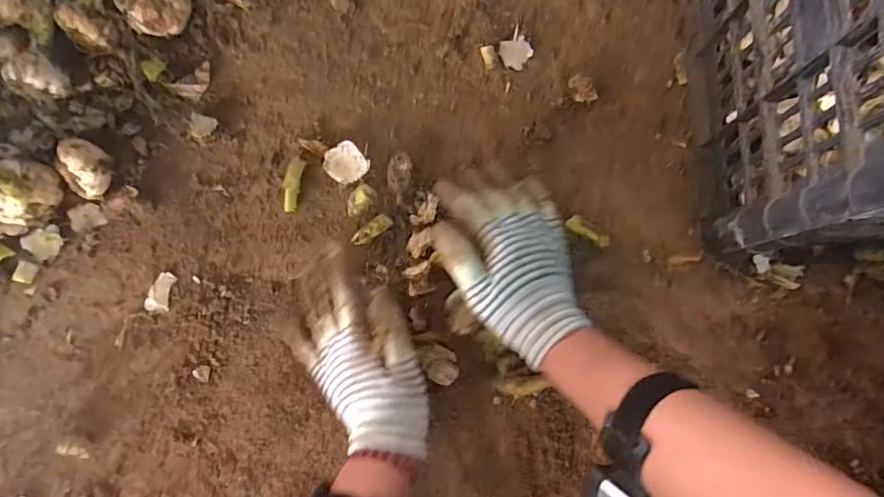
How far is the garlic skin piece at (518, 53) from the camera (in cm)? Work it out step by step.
Edges: (498, 53), (533, 53)
Actual size ≈ 3.4 cm
Size in pixels = 533 − 498 = 35 px
Focal length ≈ 490 px
Distance = focal length × actual size / size in pixels = 490 × 3.4 / 35 = 47.6 cm
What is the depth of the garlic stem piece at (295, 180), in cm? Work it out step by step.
Edges: (298, 155), (286, 212)
Actual size ≈ 5.4 cm
Size in pixels = √((298 − 286)² + (212 − 155)²) = 58 px
Distance = focal length × actual size / size in pixels = 490 × 5.4 / 58 = 45.6 cm
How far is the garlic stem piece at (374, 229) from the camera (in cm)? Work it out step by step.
Edges: (352, 243), (390, 217)
Actual size ≈ 4.2 cm
Size in pixels = √((390 − 352)² + (243 − 217)²) = 46 px
Distance = focal length × actual size / size in pixels = 490 × 4.2 / 46 = 44.7 cm
